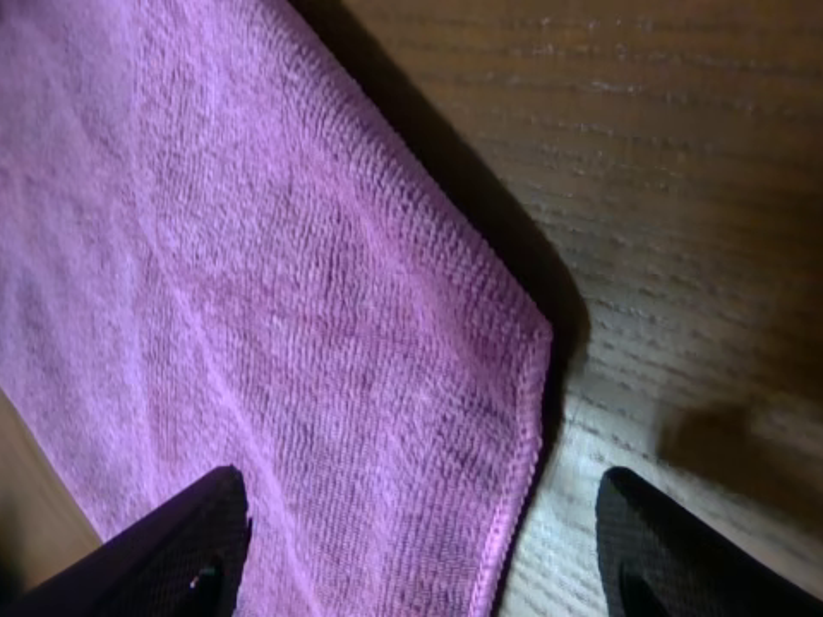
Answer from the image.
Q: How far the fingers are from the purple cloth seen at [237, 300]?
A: 9.0 cm
